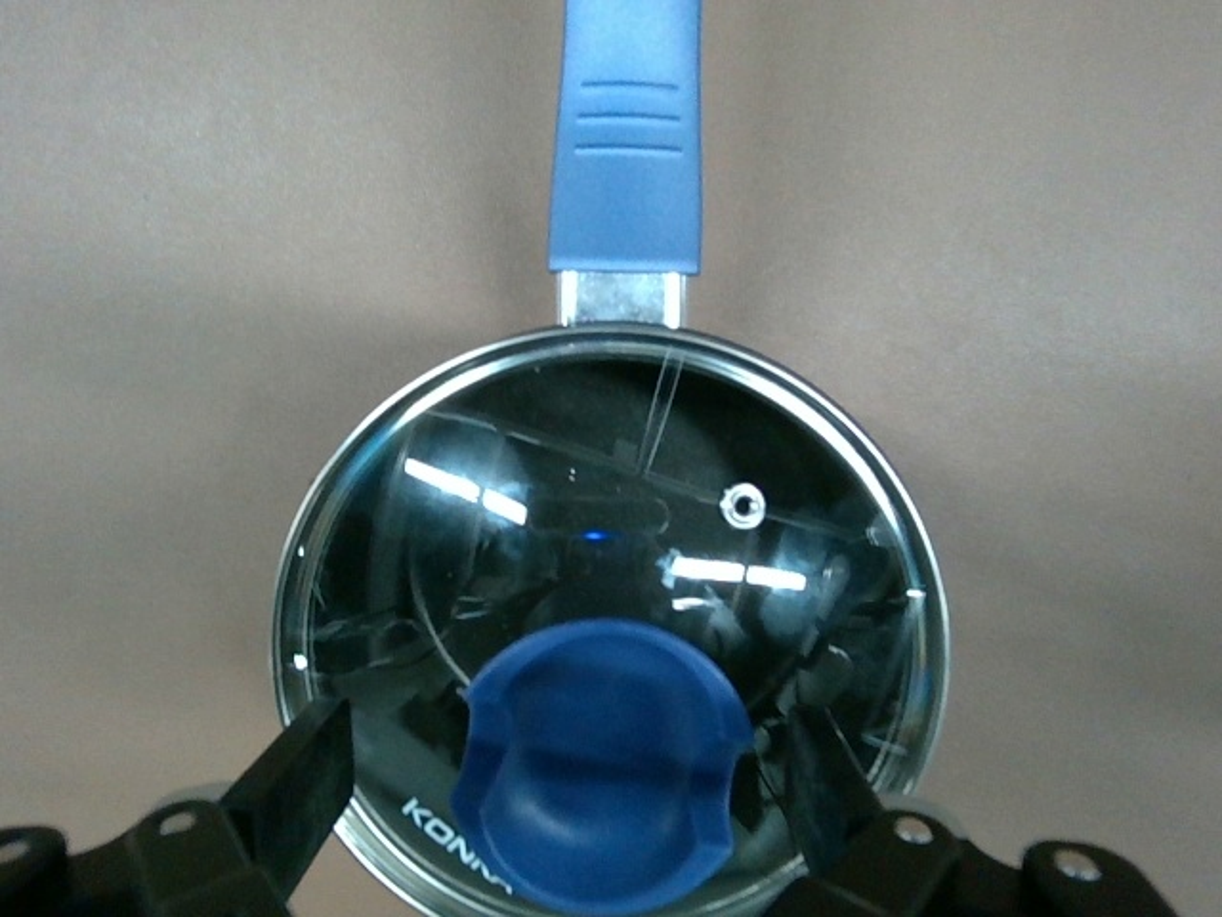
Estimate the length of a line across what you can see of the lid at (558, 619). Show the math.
True size ≈ 16.7 cm
Opposite edges: (275, 619), (944, 619)
Size in pixels = 944 - 275 = 669 px
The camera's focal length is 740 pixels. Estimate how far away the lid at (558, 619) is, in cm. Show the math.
Distance = focal length × true size / size in pixels = 740 × 16.7 / 669 = 18.5 cm
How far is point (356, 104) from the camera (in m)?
0.247
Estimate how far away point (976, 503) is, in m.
0.264
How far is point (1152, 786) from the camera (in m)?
0.280
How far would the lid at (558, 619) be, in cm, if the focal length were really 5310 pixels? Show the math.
Distance = focal length × true size / size in pixels = 5310 × 16.7 / 669 = 132.6 cm
